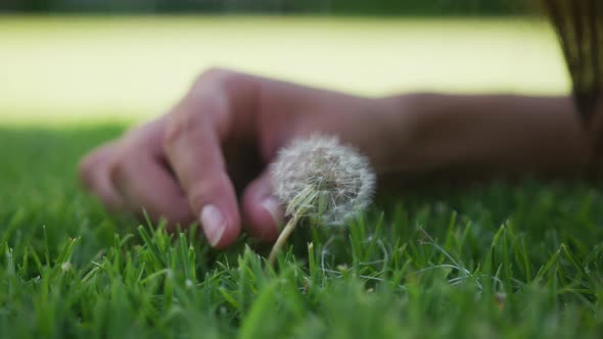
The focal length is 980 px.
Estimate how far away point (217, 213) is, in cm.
42.6
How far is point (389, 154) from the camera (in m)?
0.57
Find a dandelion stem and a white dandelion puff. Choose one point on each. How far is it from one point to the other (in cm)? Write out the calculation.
Dandelion stem: at (282, 238), depth ≈ 40.1 cm
White dandelion puff: at (320, 183), depth ≈ 40.9 cm
Offset in the image plane ≈ 2.7 cm
Depth offset = 40.9 − 40.1 = 0.8 cm
Straight-line distance = √(offset in the image plane² + depth offset²) = √(2.7² + 0.8²) = 2.8 cm
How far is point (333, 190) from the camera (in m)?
0.41
